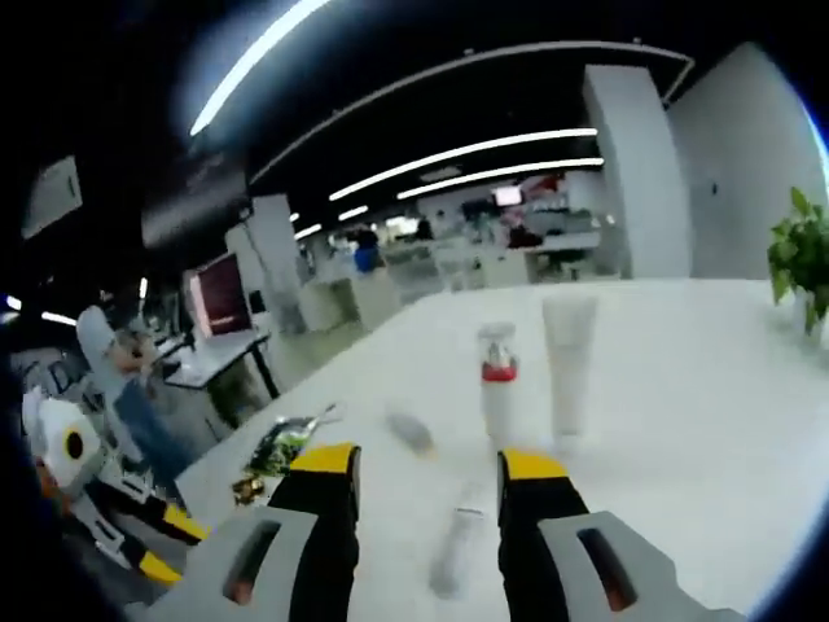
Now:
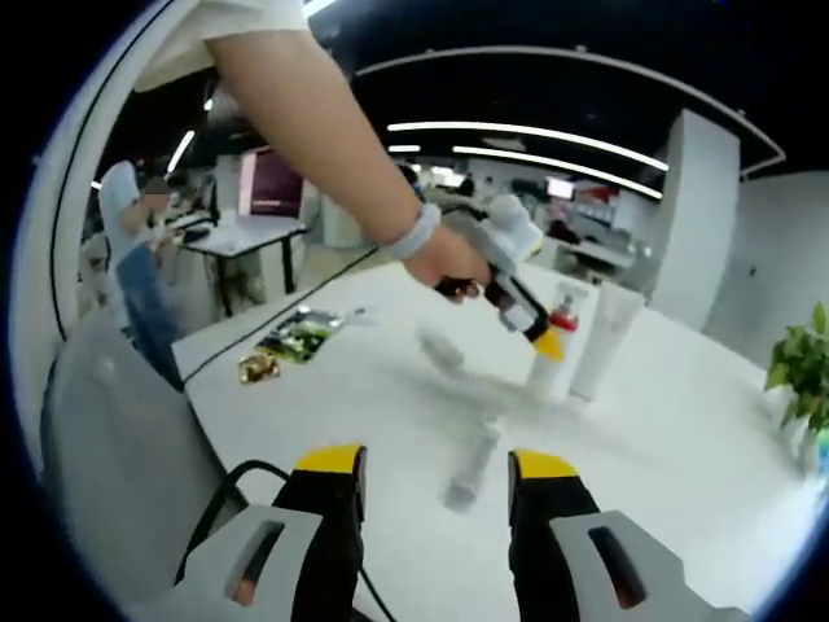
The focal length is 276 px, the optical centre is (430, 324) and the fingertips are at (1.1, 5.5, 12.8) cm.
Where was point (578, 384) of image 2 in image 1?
[560, 421]
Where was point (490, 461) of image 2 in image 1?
[471, 542]
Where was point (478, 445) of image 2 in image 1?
[459, 523]
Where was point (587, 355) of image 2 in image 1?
[558, 386]
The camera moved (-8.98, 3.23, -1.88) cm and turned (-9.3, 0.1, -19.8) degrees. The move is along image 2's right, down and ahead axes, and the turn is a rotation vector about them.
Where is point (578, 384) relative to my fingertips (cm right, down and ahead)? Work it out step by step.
Match in image 1: (560, 421)
Lens distortion: too large to triangulate
Estimated depth ≈ 32.0 cm
Right of the camera ≈ 19.4 cm
Down from the camera ≈ 7.9 cm
Offset = (right, down, depth) - fingertips = (19.4, 7.9, 32.0) - (1.1, 5.5, 12.8) = (18.3, 2.4, 19.2) cm
Between the fingers? no
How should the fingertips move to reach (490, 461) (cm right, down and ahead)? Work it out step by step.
Match in image 1: (471, 542)
Lens distortion: too large to triangulate
Estimated depth ≈ 26.6 cm
Right of the camera ≈ 6.4 cm
Down from the camera ≈ 14.9 cm
Offset = (right, down, depth) - fingertips = (6.4, 14.9, 26.6) - (1.1, 5.5, 12.8) = (5.3, 9.4, 13.8) cm
Between the fingers? no
